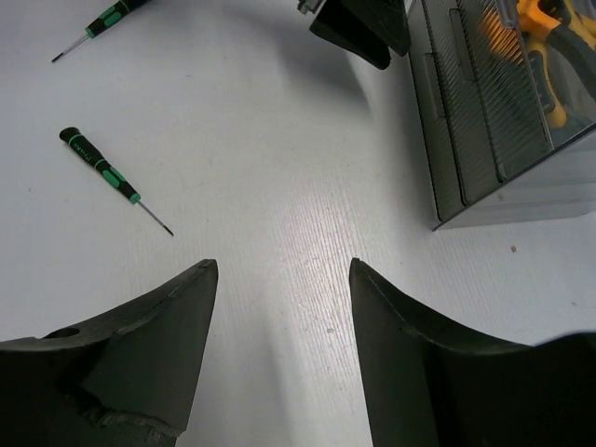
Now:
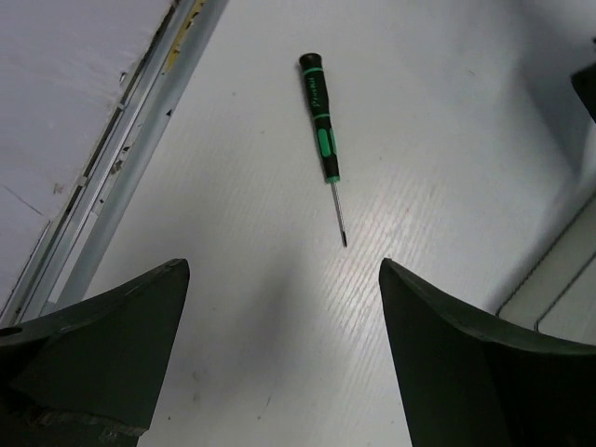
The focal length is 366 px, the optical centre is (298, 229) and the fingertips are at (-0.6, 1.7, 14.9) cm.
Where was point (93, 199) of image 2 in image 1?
out of view
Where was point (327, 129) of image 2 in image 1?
[108, 168]
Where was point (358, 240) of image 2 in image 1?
[183, 226]
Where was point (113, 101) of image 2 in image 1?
out of view
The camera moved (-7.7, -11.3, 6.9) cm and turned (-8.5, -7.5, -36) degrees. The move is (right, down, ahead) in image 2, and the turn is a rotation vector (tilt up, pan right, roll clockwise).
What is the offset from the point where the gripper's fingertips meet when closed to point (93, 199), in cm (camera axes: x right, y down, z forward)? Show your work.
Match in image 1: out of view, so can't triangulate
Depth ~ 27.5 cm
Right of the camera ~ -15.6 cm
Down from the camera ~ -2.2 cm
Offset = (right, down, depth) - fingertips = (-15.6, -2.2, 27.5) - (-0.6, 1.7, 14.9) = (-15.0, -3.9, 12.6) cm
Is that point where the fingertips would close? no
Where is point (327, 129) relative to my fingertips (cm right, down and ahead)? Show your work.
Match in image 1: (108, 168)
Lens distortion: small
With the camera's turn undone = (108, 168) rotated by (8.5, 7.5, 36) degrees = (241, 30)
Parallax in y = 30 - 129 = -99 px
Pixels from centre = 30 - 229 = -199 px
Depth = (focal length * move down - pixels from centre * move ahead) / parallax = (366 * (-11.3) - (-199) * 6.9) / (-99) = (-4135.8 - (-1373.1)) / (-99) = -2762.7 / (-99) = 27.9 cm
Right of the camera = (x - centre x) * depth / focal length = (327 - 298) * 27.9 / 366 = 2.2 cm
Down from the camera = (y - centre y) * depth / focal length = (129 - 229) * 27.9 / 366 = -7.6 cm
Offset = (right, down, depth) - fingertips = (2.2, -7.6, 27.9) - (-0.6, 1.7, 14.9) = (2.8, -9.3, 13.0) cm
Is that point where the fingertips would close? no
